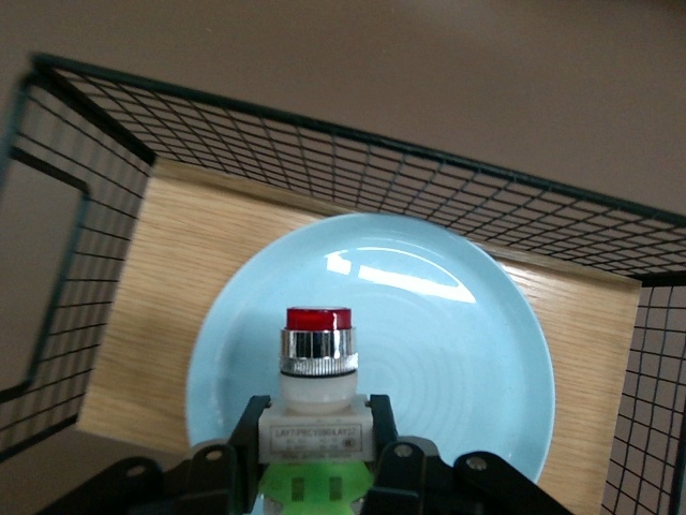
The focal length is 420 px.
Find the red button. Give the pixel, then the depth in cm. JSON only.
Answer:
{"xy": [318, 370], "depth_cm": 14.1}

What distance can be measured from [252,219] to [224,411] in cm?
10.4

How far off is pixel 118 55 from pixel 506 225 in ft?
1.307

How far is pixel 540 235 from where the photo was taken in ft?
0.696

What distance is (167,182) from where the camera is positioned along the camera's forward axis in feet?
0.767

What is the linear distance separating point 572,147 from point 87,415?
1.508 feet

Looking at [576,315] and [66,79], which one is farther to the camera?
[576,315]

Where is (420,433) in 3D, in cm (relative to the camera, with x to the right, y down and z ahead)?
(4.0, 9.3, 22.5)

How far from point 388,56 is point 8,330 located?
444mm

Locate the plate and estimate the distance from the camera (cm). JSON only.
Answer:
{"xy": [451, 342], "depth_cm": 22.8}

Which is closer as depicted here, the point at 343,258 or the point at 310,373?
the point at 310,373

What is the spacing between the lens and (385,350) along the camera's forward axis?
0.226 meters

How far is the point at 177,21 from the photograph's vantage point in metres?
0.404

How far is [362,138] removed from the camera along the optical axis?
14.3 centimetres

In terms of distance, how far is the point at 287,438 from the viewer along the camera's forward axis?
137mm

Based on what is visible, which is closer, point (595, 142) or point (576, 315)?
point (576, 315)

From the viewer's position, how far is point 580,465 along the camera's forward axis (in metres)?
0.226

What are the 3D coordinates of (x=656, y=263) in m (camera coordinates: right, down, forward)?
(0.160, 0.001, 0.213)

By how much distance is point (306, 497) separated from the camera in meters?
0.136
